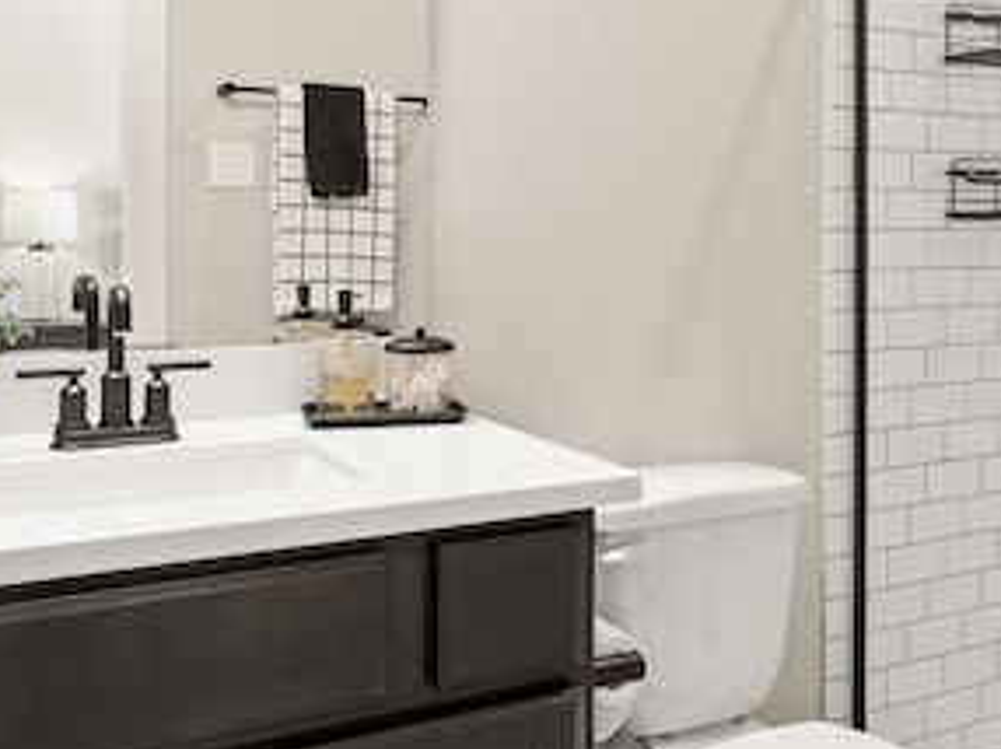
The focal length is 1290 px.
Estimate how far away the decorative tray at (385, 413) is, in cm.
189.2
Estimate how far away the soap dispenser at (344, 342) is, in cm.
191.5
